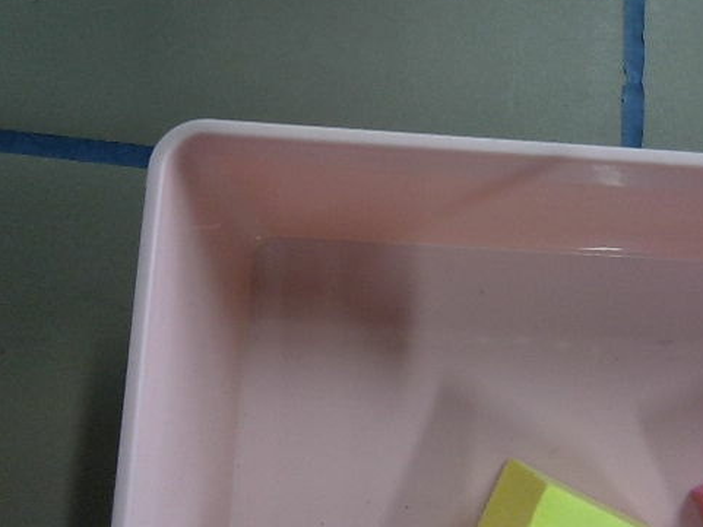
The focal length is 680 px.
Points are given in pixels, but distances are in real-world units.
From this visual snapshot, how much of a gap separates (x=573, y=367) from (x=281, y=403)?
12.0 cm

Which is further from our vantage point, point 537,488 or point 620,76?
point 620,76

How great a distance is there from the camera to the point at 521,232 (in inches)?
10.33

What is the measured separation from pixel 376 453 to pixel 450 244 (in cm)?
9.0

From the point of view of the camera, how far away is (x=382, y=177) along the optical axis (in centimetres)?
21.1

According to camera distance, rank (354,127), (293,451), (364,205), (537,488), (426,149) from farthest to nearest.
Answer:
(354,127) → (293,451) → (364,205) → (537,488) → (426,149)

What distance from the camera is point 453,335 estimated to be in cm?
27.8

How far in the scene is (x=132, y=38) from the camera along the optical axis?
0.30 metres

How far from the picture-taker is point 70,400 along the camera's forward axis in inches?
10.98

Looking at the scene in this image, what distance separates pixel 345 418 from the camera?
27.3 cm

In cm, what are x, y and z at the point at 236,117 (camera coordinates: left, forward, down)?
(5.0, 29.7, -6.3)

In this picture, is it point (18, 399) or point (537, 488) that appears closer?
point (537, 488)

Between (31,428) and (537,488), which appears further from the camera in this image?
(31,428)

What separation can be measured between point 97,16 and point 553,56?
0.20 m

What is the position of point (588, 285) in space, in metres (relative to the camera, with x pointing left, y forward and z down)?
(-0.099, 0.280, 0.009)

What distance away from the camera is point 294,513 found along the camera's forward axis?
26.8cm

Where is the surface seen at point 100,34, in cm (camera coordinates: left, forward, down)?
(11.0, 30.5, -10.0)

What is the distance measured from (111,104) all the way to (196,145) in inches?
4.96

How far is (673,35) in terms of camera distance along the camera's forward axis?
0.30 metres

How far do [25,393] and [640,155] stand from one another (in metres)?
0.24

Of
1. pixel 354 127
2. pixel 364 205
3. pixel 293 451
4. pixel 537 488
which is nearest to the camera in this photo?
pixel 537 488

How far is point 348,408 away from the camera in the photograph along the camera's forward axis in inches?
10.78

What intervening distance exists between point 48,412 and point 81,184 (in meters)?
0.09
